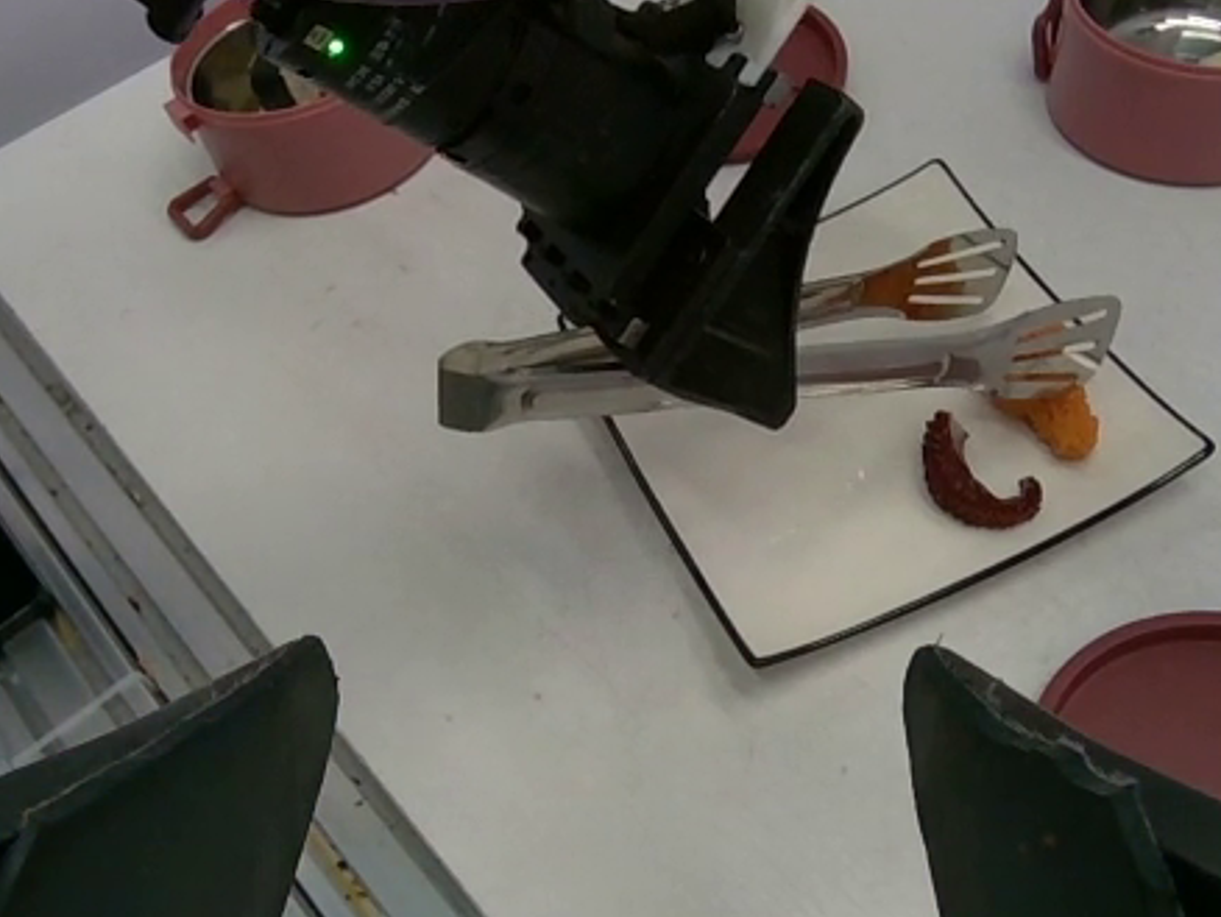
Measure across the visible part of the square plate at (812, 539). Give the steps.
Physical size ≈ 20.3 cm
Opposite edges: (673, 543), (1166, 484)
Apparent size = √((1166 − 673)² + (543 − 484)²) = 497 px
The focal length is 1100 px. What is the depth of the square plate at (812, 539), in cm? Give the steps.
Distance = focal length × physical size ÷ apparent size = 1100 × 20.3 ÷ 497 = 44.9 cm
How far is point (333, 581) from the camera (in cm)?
49.0
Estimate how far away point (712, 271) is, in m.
0.316
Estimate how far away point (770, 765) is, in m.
0.419
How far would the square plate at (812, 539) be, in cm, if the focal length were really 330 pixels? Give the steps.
Distance = focal length × physical size ÷ apparent size = 330 × 20.3 ÷ 497 = 13.5 cm
